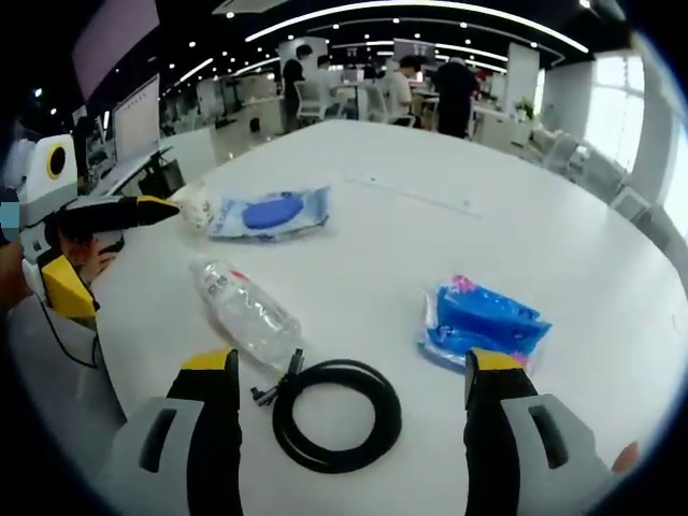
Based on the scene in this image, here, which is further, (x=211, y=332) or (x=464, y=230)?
(x=464, y=230)

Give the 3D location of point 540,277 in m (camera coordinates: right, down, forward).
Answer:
(0.283, 0.037, 0.249)

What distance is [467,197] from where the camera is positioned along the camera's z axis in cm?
40.9

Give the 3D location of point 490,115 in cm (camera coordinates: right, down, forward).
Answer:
(170.6, -166.7, 198.5)

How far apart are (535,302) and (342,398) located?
0.265 m

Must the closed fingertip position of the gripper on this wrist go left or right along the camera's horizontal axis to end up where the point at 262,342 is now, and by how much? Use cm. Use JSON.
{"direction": "left", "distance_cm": 8.6}

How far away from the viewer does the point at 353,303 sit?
244mm

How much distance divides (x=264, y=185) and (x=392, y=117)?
7.183ft

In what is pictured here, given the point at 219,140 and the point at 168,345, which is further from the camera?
the point at 219,140

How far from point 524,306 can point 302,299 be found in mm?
262

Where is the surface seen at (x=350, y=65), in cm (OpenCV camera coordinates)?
(2.1, -277.9, 251.1)

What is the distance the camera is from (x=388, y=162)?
0.532m

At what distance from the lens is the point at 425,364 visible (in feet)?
0.618

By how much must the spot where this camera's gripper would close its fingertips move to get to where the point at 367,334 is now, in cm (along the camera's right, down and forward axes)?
(0.6, 2.6, 8.8)

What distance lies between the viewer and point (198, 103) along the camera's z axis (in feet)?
11.972

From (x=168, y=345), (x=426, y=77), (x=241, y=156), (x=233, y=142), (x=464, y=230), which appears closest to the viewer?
(x=168, y=345)

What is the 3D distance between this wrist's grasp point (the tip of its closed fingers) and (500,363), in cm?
7.8

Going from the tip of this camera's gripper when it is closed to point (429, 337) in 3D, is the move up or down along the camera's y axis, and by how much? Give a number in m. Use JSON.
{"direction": "down", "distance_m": 0.023}

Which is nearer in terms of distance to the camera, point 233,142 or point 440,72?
point 440,72

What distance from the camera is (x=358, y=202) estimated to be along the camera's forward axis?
15.53 inches

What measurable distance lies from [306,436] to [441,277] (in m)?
0.229

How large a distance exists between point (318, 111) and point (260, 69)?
3.059m

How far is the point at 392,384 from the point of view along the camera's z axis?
177 mm

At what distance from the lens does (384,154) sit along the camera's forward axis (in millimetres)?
584

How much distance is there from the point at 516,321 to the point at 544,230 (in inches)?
11.85

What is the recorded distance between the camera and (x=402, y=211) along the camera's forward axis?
1.215ft

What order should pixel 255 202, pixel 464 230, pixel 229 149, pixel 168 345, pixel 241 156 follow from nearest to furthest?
1. pixel 168 345
2. pixel 464 230
3. pixel 255 202
4. pixel 241 156
5. pixel 229 149
